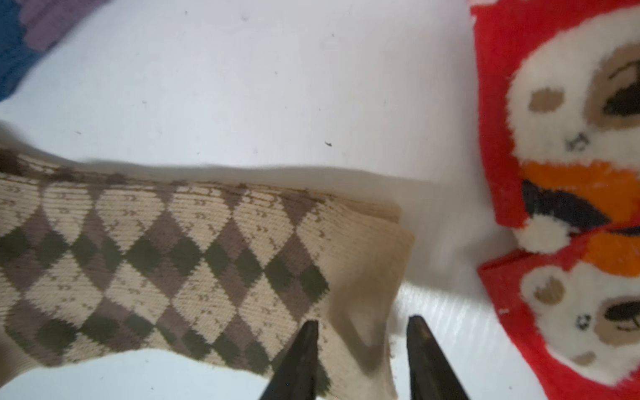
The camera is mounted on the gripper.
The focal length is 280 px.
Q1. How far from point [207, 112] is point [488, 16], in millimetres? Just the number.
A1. 102

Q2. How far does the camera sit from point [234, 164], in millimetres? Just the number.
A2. 117

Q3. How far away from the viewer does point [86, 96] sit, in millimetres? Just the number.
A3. 125

